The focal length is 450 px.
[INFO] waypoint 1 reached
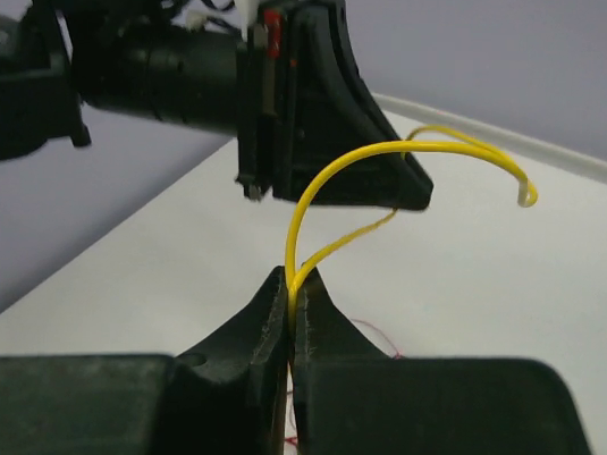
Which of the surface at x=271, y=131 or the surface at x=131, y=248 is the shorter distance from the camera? surface at x=271, y=131
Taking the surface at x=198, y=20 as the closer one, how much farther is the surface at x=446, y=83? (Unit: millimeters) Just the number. 467
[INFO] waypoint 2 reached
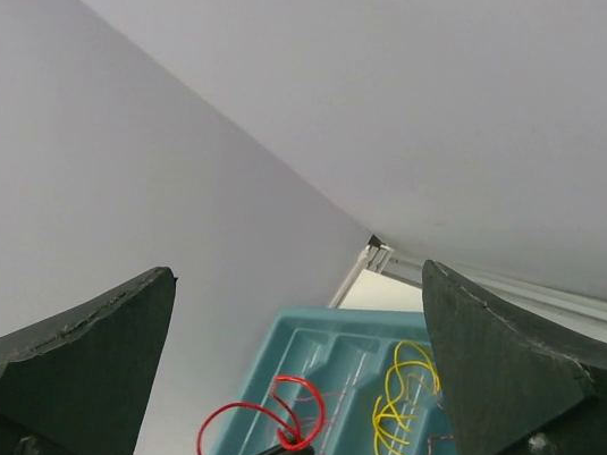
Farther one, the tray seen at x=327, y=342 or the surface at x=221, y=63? tray seen at x=327, y=342
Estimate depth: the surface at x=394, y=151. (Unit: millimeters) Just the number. 525
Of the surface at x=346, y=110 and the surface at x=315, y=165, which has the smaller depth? surface at x=346, y=110
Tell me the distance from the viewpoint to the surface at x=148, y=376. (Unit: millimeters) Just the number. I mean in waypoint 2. 126
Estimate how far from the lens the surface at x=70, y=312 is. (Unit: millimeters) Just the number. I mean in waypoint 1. 622
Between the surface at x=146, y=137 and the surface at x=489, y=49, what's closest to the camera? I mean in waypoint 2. surface at x=489, y=49
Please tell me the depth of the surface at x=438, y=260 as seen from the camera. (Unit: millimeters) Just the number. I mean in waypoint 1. 543
